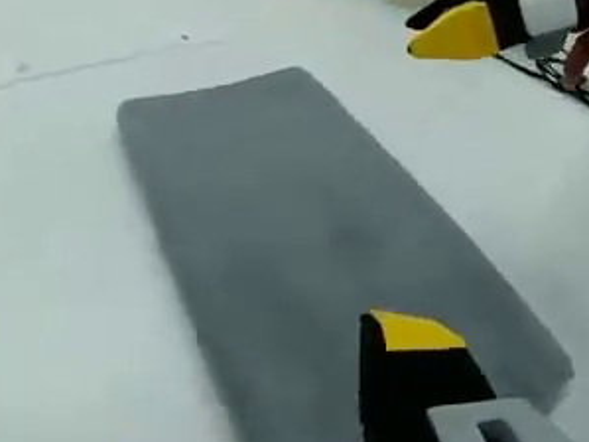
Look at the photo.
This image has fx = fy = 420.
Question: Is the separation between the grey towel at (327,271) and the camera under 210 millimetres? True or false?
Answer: False

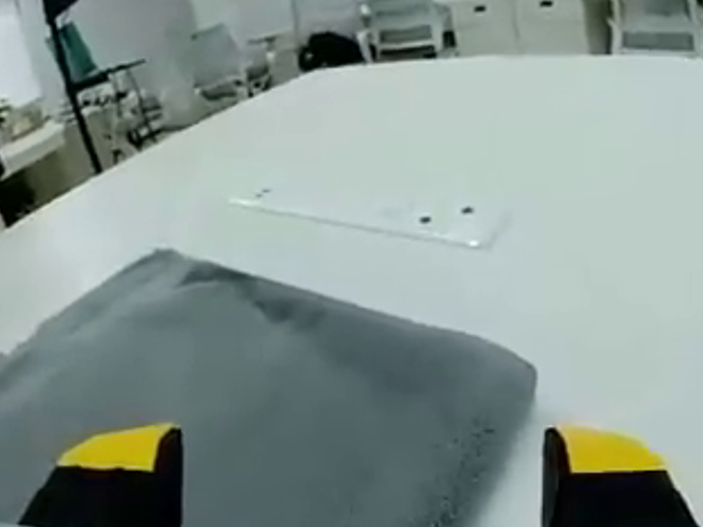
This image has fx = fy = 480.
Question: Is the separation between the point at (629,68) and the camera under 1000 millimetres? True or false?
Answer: True

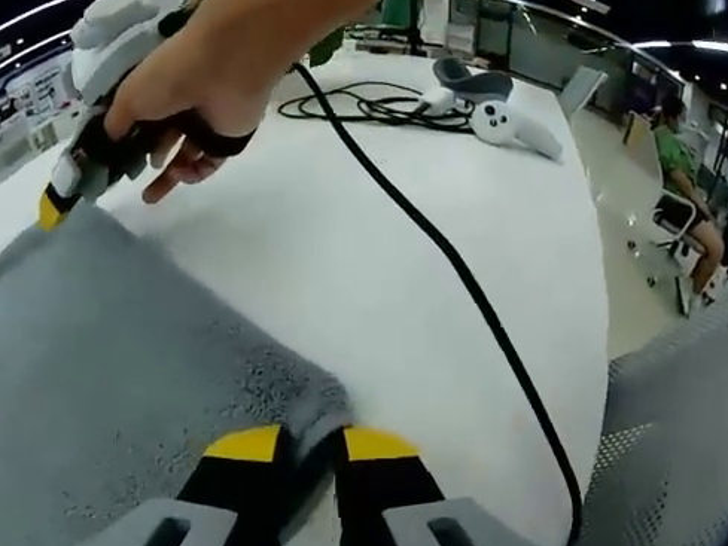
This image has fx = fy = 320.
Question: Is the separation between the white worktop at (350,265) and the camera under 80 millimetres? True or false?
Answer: False

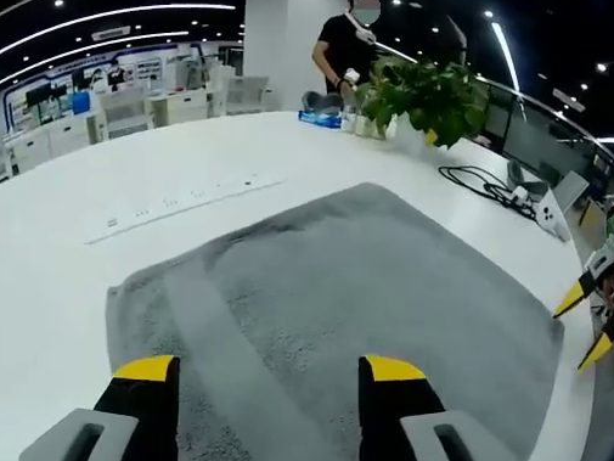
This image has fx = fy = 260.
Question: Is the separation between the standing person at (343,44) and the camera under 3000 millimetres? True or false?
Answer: True

